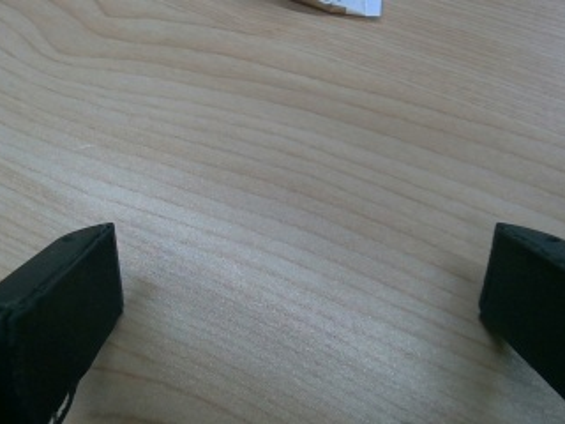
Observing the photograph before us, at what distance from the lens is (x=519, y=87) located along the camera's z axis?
135 millimetres

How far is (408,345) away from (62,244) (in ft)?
0.270

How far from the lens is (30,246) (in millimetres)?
104

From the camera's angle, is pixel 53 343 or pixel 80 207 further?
pixel 80 207

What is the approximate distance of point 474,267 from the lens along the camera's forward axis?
10.6 cm

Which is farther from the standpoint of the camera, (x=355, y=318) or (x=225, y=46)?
(x=225, y=46)

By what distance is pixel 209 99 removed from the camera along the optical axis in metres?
0.129

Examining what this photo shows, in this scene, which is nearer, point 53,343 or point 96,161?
point 53,343

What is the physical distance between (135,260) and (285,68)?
0.273 ft

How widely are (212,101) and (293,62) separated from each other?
3.3cm

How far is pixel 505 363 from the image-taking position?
9.6 cm

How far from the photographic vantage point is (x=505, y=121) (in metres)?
0.128

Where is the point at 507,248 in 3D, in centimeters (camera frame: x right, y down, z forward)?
(4.4, 0.7, 7.8)

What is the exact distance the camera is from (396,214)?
4.42 inches

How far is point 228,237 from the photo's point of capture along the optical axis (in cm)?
10.7

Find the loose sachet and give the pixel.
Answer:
(346,6)

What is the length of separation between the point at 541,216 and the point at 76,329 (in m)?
0.122

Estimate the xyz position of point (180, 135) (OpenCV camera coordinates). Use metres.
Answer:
(-0.033, -0.025, 0.122)
